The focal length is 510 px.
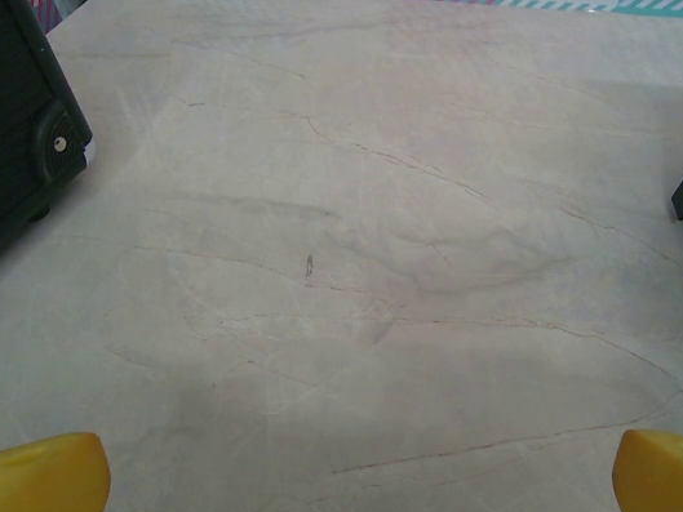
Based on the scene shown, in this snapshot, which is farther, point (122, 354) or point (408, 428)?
point (122, 354)

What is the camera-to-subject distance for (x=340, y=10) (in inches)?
14.02

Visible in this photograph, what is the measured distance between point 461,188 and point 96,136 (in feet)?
0.618

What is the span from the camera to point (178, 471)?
151 millimetres

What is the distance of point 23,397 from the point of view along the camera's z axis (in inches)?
6.66

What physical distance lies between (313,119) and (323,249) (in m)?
0.093

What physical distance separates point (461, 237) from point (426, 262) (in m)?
0.021

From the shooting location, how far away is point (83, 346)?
182 mm

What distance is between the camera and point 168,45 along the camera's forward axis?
33.0 cm

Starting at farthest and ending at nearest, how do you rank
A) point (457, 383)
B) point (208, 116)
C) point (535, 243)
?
point (208, 116), point (535, 243), point (457, 383)

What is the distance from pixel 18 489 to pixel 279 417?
0.096m

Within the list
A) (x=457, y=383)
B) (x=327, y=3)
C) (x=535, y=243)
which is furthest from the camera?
(x=327, y=3)

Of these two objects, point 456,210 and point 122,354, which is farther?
point 456,210

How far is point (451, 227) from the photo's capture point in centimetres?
21.5

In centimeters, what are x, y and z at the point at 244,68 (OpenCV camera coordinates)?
(-5.8, -11.2, 30.8)

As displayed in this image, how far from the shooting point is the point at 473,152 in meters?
0.249

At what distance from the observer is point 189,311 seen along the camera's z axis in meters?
0.191

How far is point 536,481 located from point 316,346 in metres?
0.082

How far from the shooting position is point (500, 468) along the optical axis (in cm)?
14.9

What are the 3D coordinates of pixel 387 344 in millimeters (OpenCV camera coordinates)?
(16, 32, 178)

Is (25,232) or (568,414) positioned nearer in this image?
(568,414)

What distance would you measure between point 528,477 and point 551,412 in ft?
0.078

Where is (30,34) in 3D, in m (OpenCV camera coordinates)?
(-0.116, -0.083, 0.192)
